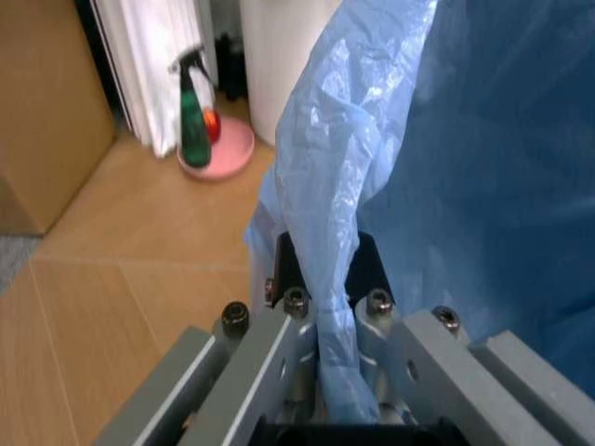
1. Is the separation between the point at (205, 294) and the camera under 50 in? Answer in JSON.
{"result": true}
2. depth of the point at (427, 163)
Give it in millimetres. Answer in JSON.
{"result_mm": 207}
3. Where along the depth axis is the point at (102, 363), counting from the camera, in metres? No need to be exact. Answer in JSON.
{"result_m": 0.49}
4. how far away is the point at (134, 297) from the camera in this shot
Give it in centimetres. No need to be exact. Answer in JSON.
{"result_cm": 57}
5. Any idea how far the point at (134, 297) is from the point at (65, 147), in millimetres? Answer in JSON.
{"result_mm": 354}
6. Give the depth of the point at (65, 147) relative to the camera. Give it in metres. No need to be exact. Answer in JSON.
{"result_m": 0.69}
